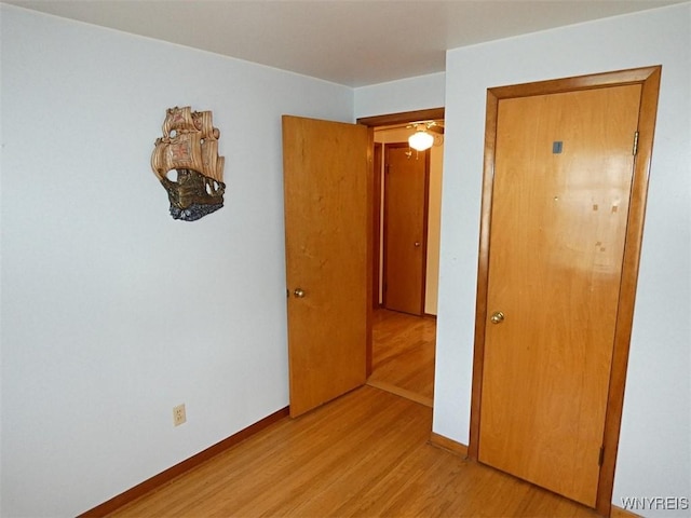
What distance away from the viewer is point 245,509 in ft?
6.89

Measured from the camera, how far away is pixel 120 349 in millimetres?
2043

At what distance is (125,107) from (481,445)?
250cm

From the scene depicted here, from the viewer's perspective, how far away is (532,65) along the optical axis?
2.00 meters

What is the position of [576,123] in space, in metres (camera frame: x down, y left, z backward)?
(-0.60, -1.02, -1.93)

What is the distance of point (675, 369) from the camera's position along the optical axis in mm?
1812

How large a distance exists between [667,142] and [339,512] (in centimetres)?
216

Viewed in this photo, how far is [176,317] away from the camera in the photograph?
225 cm

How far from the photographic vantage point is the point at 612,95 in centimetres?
183

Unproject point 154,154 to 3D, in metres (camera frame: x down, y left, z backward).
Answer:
(-0.49, 0.90, -2.05)

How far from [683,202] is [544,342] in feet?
2.75

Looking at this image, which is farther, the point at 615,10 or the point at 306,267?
the point at 306,267

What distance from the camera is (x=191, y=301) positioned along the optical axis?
91.0 inches

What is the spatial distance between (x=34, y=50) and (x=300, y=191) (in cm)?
144

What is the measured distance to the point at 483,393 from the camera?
7.80 feet

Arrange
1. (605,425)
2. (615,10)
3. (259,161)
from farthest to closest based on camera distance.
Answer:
1. (259,161)
2. (605,425)
3. (615,10)

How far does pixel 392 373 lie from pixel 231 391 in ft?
4.85

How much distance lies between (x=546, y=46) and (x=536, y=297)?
3.79 ft

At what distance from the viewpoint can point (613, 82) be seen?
1808 millimetres

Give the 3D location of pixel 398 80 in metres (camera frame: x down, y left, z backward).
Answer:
(-1.16, -0.35, -2.83)

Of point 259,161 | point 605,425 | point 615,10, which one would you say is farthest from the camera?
point 259,161

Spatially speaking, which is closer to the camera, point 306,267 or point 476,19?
point 476,19
